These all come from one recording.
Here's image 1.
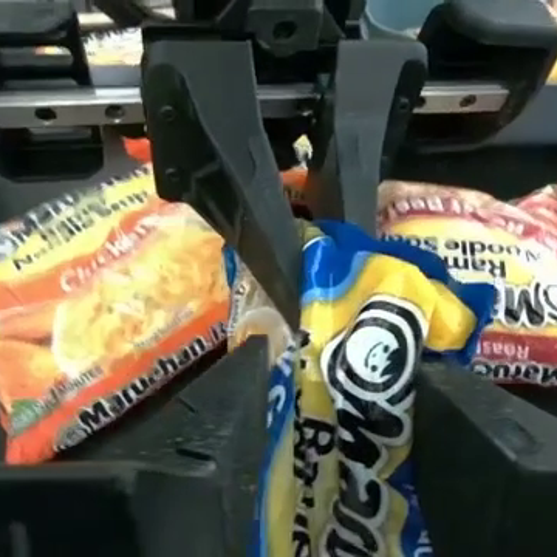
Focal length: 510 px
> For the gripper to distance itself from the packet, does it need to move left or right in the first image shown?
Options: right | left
left
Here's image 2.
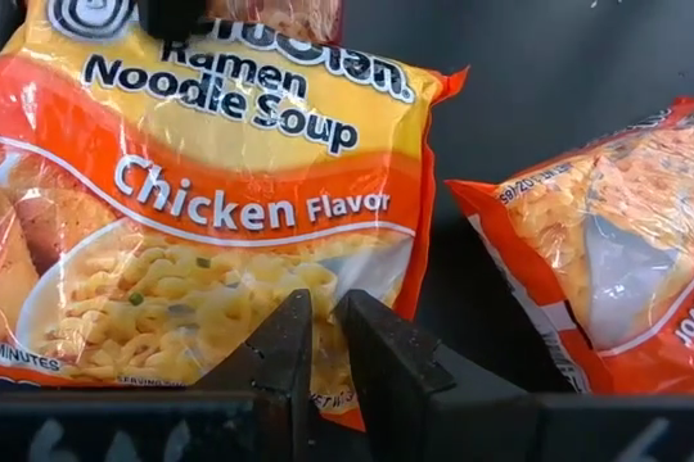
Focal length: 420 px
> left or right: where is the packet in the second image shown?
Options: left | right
right
